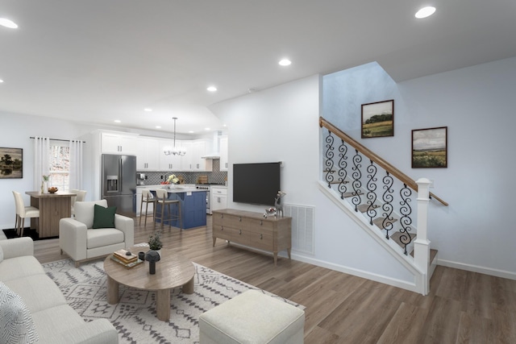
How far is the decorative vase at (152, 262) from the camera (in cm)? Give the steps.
Endpoints: (153, 249), (151, 274)
Actual size: about 25.5 cm
Size in pixels = sqrt((153 - 151)^2 + (274 - 249)^2) = 25 px
Focal length: about 260 px
Distance = focal length * actual size / size in pixels = 260 * 25.5 / 25 = 265.2 cm
